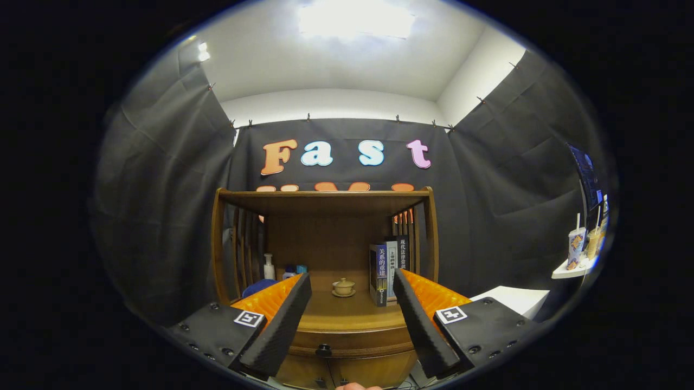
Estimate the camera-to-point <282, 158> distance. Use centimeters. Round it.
130 cm
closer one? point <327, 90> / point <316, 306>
Point <316, 306>
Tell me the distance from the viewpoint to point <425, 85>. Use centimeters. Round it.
213 cm
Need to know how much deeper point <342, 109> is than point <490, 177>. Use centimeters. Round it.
113 cm
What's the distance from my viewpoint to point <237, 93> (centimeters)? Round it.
203 cm
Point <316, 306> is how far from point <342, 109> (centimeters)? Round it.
253 cm
